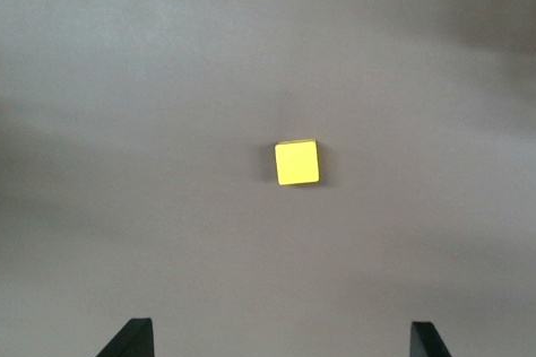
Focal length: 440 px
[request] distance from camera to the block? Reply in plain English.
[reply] Roughly 53.6 centimeters.
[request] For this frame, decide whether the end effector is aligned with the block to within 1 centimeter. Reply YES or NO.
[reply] NO
